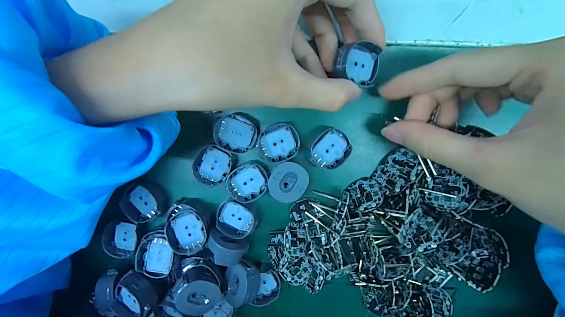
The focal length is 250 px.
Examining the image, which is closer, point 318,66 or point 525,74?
point 525,74

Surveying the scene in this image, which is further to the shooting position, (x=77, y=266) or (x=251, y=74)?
(x=77, y=266)

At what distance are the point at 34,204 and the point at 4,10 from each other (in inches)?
3.22

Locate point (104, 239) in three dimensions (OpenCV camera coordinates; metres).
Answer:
(-0.127, 0.058, 0.177)

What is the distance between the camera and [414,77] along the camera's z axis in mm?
132

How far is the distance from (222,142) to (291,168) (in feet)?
0.166

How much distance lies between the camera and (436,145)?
4.95 inches

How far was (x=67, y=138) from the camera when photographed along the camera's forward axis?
0.265 feet

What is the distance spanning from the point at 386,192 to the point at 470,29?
0.117 m

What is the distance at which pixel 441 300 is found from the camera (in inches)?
7.04

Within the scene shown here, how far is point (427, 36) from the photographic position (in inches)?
6.31

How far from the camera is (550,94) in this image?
92mm

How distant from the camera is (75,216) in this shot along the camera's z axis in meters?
0.128

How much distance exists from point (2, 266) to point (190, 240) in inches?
3.66

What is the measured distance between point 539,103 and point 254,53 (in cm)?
11.3

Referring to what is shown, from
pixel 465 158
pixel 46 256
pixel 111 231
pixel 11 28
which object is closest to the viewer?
pixel 11 28

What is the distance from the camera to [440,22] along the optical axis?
15.9cm

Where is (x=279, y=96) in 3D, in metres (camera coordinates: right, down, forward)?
(-0.001, -0.028, 0.111)

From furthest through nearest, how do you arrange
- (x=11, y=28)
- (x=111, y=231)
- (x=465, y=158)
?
(x=111, y=231) > (x=465, y=158) > (x=11, y=28)

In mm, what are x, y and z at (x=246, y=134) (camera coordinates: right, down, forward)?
(-24, -16, 168)

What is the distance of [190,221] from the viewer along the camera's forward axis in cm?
17.0

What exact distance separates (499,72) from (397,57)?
0.067 metres

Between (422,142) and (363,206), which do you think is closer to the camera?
(422,142)
